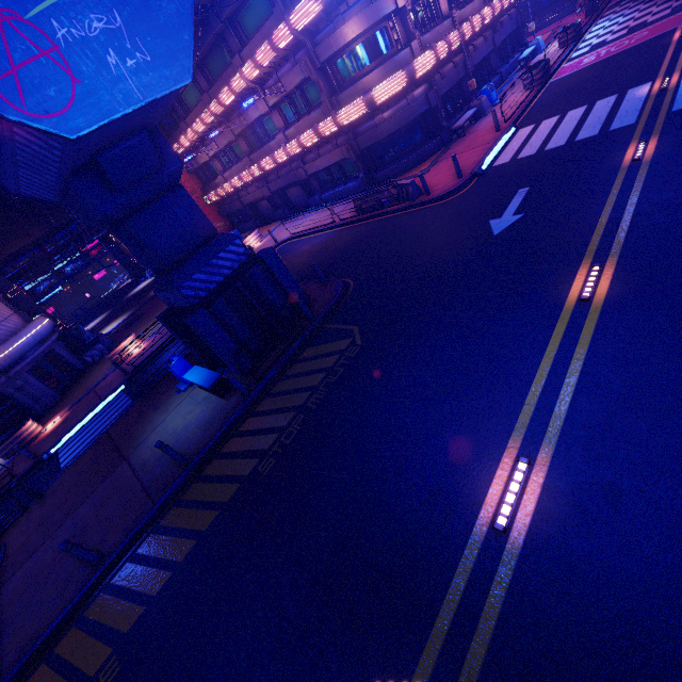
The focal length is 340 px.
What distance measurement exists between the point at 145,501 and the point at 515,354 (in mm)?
10375

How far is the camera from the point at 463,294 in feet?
31.1

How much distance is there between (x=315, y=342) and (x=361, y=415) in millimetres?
4210

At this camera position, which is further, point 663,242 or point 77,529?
point 77,529

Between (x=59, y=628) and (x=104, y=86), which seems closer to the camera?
(x=104, y=86)

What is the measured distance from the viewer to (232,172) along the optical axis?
2938 cm

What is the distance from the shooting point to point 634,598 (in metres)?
3.83

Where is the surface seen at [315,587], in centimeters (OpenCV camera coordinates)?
(-42, 412, 569)

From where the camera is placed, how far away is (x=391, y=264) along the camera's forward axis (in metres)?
13.1

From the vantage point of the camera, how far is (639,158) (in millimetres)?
9828

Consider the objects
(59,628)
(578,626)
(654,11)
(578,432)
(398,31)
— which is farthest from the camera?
(654,11)

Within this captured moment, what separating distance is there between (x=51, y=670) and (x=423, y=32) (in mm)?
29504

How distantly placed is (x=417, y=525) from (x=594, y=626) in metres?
2.38

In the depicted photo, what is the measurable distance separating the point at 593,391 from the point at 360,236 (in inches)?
530

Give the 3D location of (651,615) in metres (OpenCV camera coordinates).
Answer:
(3.36, 2.96, 3.68)

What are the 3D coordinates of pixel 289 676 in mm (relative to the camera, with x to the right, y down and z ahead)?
(-752, 4880, 4965)

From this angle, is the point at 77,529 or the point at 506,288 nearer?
the point at 506,288

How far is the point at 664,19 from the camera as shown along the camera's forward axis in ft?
58.7

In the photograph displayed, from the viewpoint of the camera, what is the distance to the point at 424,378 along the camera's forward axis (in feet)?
25.9

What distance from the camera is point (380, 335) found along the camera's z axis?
10.0m

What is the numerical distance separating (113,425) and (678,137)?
2239 cm

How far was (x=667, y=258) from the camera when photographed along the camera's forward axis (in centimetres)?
693

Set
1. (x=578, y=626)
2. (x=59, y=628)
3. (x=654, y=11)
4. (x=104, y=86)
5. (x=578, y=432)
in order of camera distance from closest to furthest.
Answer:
(x=578, y=626) < (x=578, y=432) < (x=104, y=86) < (x=59, y=628) < (x=654, y=11)
